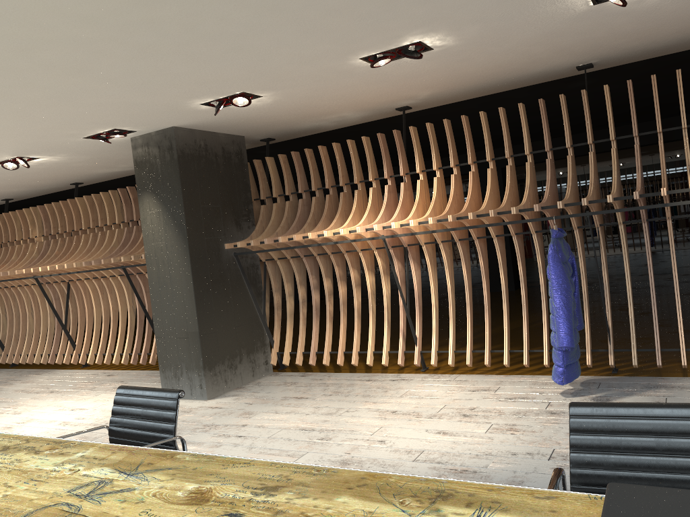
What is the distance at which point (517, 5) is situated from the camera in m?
3.71

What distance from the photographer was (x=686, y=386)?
4.65 m

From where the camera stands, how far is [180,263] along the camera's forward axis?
19.9 feet

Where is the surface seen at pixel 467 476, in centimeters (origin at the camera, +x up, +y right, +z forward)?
(-133, 72, 348)

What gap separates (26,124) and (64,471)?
4.01m

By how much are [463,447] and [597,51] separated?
3.45 metres

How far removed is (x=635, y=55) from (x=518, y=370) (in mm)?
3081

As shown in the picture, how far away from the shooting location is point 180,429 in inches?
202

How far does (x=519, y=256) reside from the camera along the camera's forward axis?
5657 millimetres

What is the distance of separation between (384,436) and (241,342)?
2656 millimetres

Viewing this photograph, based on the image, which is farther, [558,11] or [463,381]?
[463,381]

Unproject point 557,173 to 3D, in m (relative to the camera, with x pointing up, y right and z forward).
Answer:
(1.50, 4.25, 11.94)

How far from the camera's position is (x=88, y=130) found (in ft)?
18.8

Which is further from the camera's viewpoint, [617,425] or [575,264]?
[575,264]

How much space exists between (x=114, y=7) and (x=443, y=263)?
10.9 m

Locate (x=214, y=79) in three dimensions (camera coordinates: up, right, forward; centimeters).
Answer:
(128, -99, 452)

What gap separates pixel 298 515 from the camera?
5.19 feet

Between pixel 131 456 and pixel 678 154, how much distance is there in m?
11.3

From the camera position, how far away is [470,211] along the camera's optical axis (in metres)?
5.66

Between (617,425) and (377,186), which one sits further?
(377,186)

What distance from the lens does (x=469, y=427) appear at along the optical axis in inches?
169

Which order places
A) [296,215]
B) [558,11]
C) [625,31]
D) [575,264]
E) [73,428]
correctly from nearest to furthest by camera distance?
[558,11], [625,31], [575,264], [73,428], [296,215]

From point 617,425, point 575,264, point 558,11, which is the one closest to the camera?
point 617,425
